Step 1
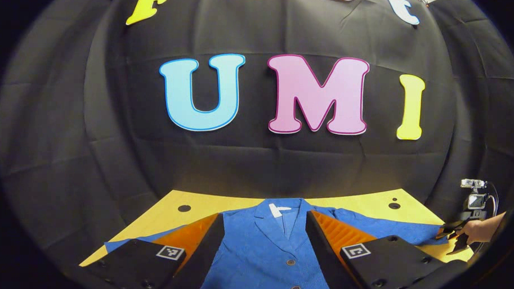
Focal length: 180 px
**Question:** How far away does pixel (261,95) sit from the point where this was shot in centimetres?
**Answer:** Approximately 53.9 cm.

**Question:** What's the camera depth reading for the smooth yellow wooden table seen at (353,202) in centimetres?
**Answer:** Its depth is about 58.5 cm.

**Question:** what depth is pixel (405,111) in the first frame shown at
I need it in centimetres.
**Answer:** Around 48.3 cm.

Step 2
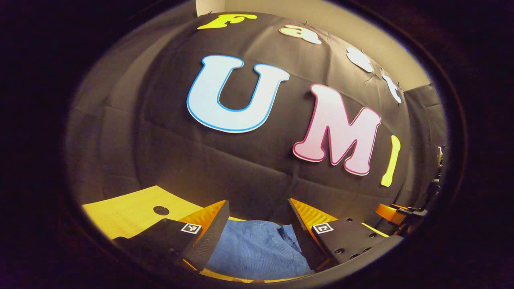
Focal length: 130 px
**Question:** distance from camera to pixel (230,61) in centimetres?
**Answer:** Approximately 31.9 cm.

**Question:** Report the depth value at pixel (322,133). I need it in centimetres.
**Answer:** It's 33.5 cm away.

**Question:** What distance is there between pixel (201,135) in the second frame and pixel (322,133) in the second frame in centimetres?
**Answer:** approx 35.3 cm

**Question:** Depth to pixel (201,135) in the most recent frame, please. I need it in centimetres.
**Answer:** Close to 34.5 cm.

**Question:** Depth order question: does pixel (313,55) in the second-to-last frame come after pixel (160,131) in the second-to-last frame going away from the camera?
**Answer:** No.

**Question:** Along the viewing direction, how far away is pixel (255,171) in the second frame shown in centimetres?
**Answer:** Its depth is about 35.4 cm.

